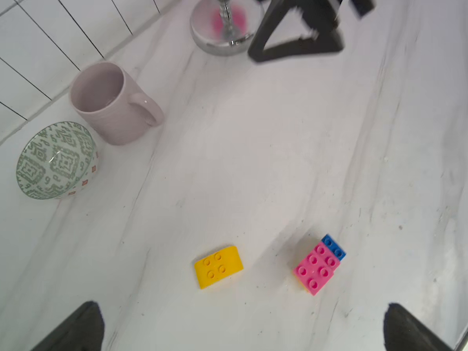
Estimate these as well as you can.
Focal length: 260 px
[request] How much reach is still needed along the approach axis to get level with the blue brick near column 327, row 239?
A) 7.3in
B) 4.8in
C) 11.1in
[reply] A)
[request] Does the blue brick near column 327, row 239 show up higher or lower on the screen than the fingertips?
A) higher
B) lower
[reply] A)
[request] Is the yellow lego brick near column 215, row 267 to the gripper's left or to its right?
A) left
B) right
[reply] A)
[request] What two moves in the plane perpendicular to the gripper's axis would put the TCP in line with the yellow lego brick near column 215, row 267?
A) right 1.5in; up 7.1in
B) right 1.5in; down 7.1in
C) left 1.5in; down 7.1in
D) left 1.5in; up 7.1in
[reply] C)
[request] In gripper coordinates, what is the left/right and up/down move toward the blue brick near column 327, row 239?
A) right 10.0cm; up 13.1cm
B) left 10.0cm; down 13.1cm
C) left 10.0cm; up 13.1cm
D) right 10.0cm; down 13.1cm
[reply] D)
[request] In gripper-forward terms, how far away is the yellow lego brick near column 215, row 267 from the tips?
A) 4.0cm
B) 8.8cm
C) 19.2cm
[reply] C)
